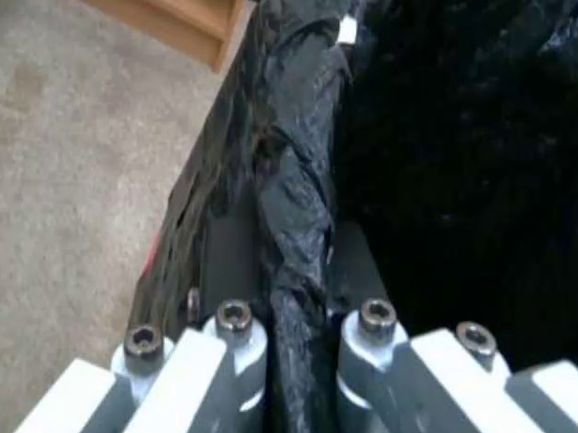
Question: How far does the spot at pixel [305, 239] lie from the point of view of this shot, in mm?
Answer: 89 mm

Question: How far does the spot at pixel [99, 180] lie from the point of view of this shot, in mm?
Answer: 624 mm

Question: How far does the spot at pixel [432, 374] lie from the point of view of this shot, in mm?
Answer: 66 mm

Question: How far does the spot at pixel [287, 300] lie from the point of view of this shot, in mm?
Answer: 83 mm

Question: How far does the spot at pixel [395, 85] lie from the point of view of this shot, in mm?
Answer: 181 mm

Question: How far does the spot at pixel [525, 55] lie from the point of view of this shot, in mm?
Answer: 187 mm

